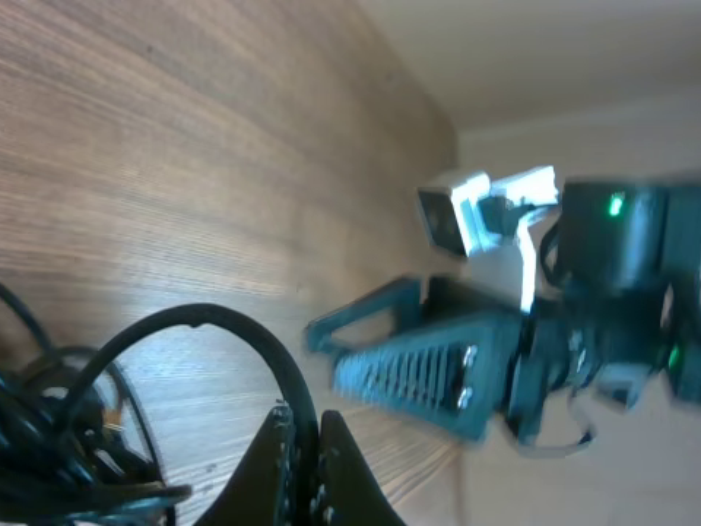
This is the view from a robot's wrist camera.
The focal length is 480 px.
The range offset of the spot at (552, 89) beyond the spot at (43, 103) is 57.2 centimetres.
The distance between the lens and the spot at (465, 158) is 98.2 centimetres.
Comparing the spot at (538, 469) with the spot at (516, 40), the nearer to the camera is the spot at (516, 40).
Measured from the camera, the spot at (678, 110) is 81.8 centimetres away.
